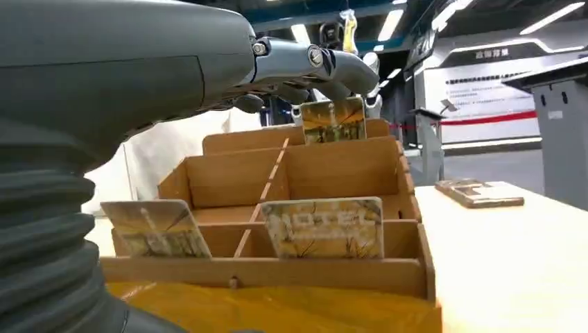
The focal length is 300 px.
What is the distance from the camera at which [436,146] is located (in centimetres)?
329.0
